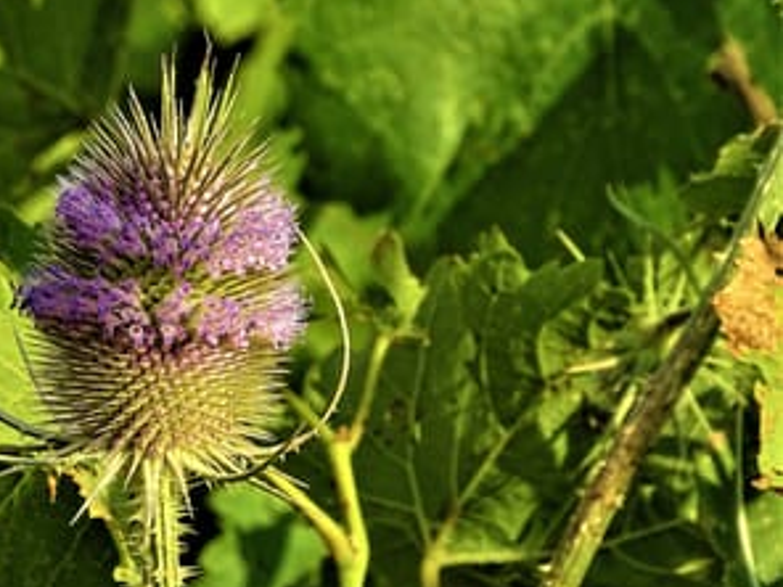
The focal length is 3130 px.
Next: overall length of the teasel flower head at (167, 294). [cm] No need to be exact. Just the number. 7
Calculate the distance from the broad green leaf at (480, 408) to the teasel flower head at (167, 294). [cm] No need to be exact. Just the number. 18
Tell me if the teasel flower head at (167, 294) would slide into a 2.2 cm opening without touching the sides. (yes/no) no
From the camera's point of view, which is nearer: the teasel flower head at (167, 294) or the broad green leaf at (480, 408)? teasel flower head
